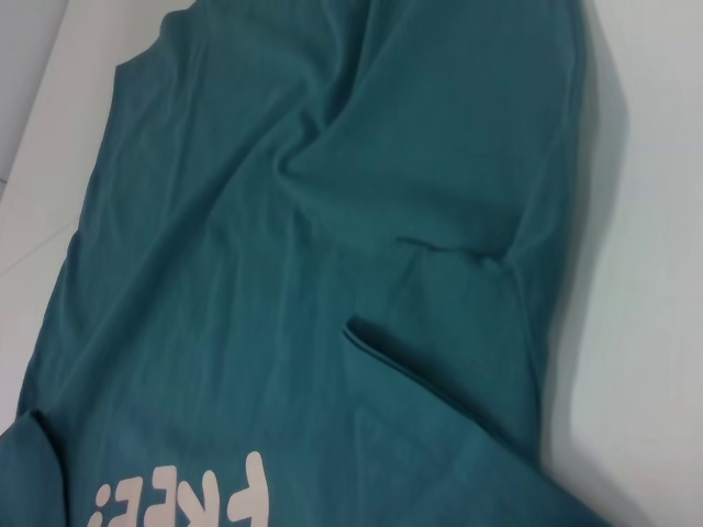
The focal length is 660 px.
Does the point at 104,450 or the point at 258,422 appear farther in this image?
the point at 104,450

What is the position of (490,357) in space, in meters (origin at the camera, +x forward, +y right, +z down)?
(0.243, 0.048, 0.033)

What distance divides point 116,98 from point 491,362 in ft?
1.920

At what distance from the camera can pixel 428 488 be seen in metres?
0.241

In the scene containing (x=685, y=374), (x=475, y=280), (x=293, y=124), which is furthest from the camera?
(x=293, y=124)

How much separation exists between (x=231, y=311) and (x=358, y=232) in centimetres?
10.3

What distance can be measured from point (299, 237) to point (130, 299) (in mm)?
170

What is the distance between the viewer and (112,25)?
2.788 feet

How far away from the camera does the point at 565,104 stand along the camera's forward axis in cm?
26.7

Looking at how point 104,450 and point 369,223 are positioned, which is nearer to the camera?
point 369,223

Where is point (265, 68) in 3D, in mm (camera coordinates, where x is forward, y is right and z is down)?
(471, -65, -140)

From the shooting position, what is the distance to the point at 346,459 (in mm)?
274

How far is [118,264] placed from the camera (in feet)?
1.730

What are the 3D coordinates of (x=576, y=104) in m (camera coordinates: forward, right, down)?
(0.265, 0.086, -0.064)

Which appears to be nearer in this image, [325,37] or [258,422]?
[258,422]

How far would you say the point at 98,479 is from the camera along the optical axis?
1.382 ft

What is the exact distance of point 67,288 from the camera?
0.585 metres

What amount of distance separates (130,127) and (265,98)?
0.236 meters

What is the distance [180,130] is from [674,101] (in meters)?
0.394

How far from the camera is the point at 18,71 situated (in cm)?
105.1

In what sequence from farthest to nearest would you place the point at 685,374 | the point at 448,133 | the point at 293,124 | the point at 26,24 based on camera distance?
the point at 26,24 → the point at 293,124 → the point at 448,133 → the point at 685,374

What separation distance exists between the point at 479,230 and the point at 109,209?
1.376ft

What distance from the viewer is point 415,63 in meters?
0.342
